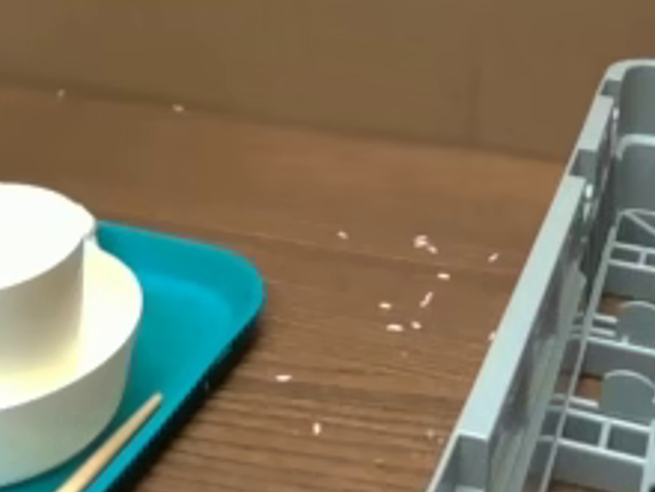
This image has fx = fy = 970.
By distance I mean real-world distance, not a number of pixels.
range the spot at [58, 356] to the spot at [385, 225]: 238 millimetres
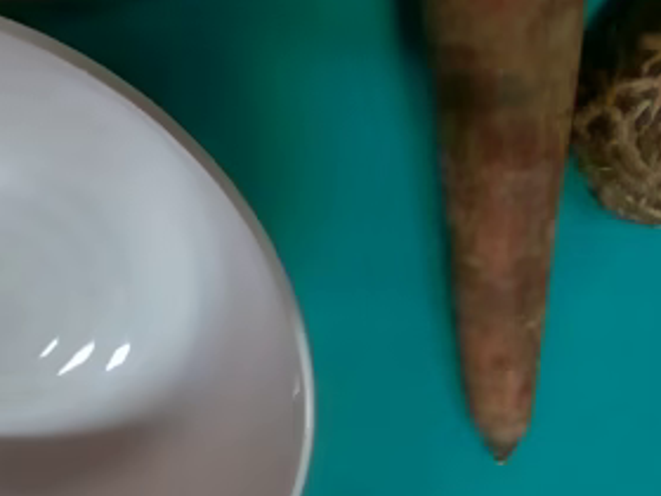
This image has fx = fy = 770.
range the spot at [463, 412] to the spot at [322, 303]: 43 millimetres
